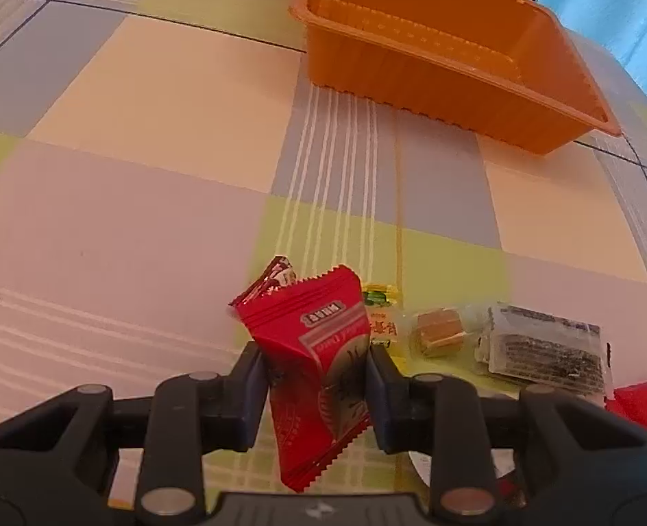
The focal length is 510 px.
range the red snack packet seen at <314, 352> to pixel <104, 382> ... 10.2 cm.
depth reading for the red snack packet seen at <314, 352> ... 13.3 cm.
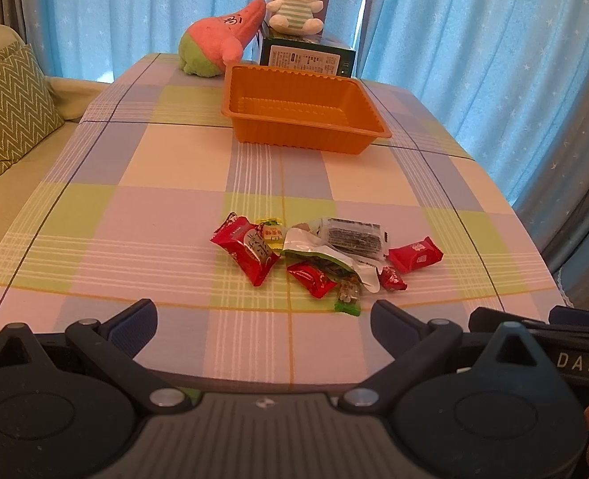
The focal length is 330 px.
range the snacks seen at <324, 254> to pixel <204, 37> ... 57.9 cm.
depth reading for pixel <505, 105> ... 90.4 cm.
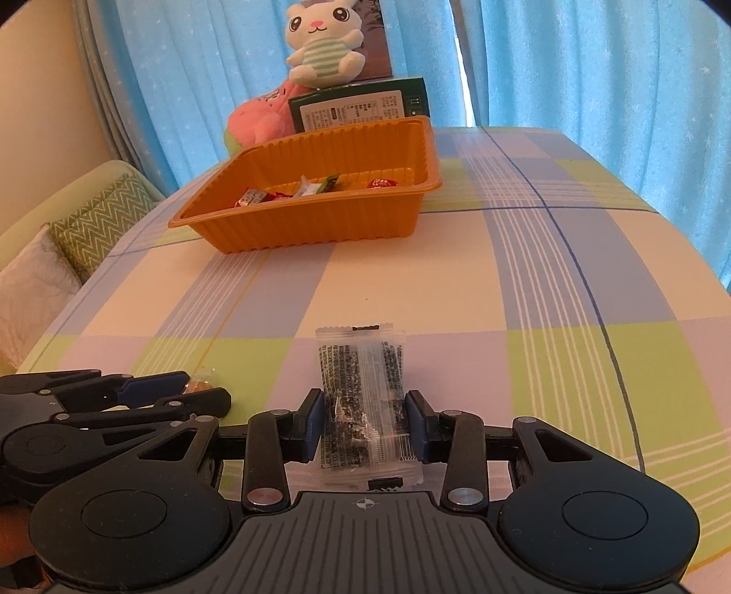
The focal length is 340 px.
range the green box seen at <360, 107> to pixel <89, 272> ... 107.3 cm.
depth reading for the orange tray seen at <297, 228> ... 30.7 cm.
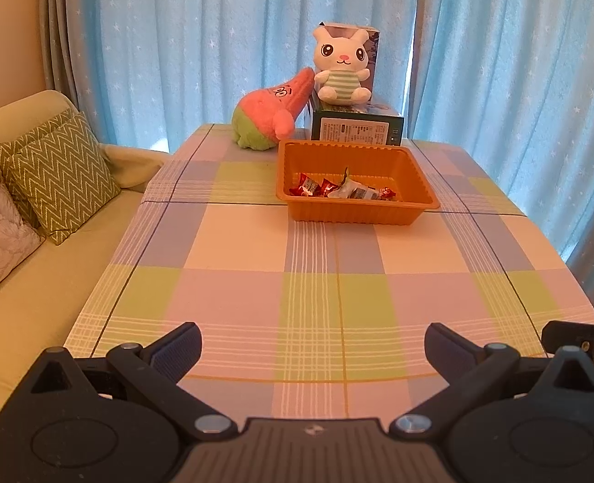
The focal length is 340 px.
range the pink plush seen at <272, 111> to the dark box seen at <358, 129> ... 20.0 cm.
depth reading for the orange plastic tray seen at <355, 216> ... 56.5 cm.
